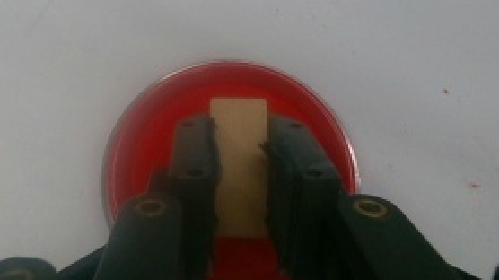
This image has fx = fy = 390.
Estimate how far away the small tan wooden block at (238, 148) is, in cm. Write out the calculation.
Actual size ≈ 3.3 cm
Edge pixels: (238, 99), (238, 236)
Size in the image = 236 − 99 = 137 px
Depth = focal length × actual size ÷ size in the image = 390 × 3.3 ÷ 137 = 9.4 cm
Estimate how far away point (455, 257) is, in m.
0.128
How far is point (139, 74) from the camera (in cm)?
14.7
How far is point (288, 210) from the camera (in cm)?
7.8
